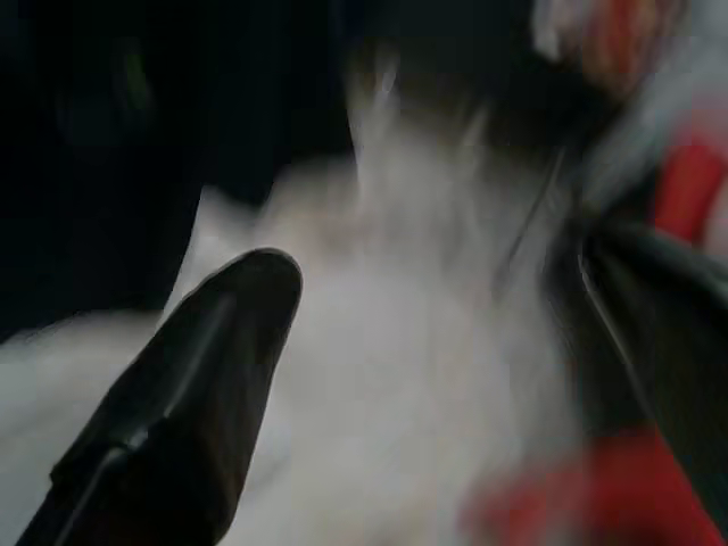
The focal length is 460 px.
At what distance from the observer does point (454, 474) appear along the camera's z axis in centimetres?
89.4

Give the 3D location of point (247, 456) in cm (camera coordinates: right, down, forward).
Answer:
(-1.9, 3.1, 7.5)

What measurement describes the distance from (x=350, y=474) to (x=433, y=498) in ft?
0.54

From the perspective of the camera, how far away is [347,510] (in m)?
0.81

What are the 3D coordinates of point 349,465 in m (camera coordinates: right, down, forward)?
(-0.024, 0.368, 0.842)

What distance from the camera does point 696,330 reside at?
67 mm

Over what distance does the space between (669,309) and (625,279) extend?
12 mm

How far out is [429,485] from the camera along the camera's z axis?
0.87 metres

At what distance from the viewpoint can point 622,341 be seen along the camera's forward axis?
8.7 cm

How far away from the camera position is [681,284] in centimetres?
7.1

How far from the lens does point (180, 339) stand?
0.06 metres

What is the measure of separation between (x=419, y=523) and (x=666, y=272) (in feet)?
2.91

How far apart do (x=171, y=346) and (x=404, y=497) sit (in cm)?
89.0

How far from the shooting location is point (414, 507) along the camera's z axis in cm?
83.8

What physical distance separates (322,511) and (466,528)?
276 mm

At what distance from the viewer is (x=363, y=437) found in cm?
87.3

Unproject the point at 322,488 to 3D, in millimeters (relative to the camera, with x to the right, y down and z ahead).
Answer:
(-71, 395, 811)
